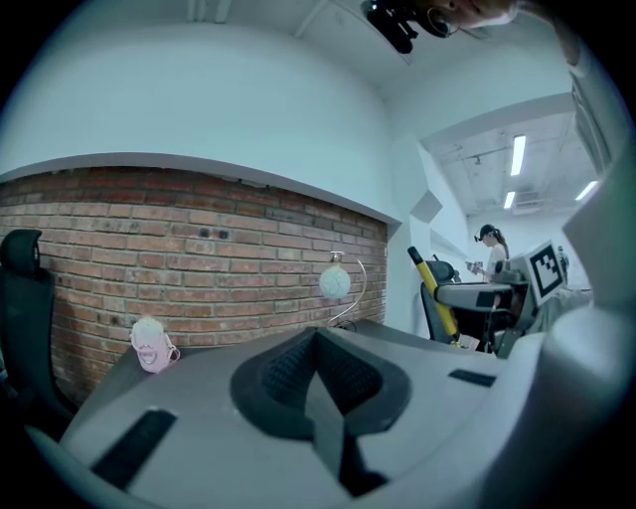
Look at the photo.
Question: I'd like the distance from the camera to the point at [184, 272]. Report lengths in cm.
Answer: roughly 43.6 cm

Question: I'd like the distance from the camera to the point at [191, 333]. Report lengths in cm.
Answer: roughly 42.7 cm

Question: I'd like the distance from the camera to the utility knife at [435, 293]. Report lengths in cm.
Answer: roughly 17.4 cm

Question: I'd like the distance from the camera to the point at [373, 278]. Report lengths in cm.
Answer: roughly 97.2 cm

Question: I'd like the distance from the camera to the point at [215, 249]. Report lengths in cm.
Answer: roughly 50.0 cm

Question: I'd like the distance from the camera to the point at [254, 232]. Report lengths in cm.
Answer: roughly 58.6 cm

